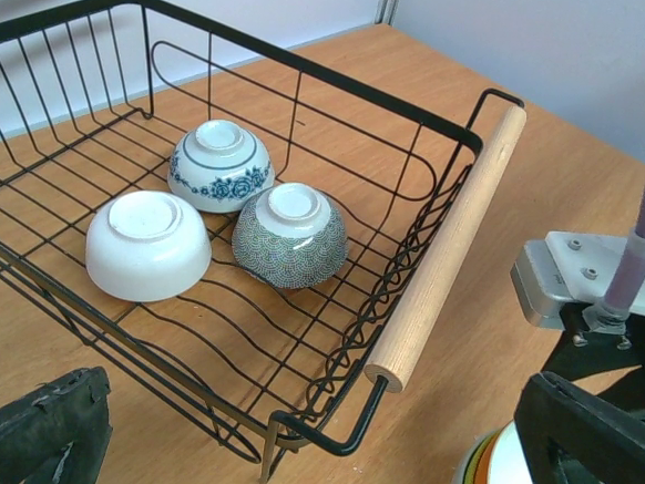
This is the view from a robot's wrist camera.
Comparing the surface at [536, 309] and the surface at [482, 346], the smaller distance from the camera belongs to the surface at [536, 309].
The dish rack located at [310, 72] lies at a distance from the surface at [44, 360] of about 352 mm.
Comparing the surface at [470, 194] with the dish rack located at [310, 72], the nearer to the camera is the surface at [470, 194].
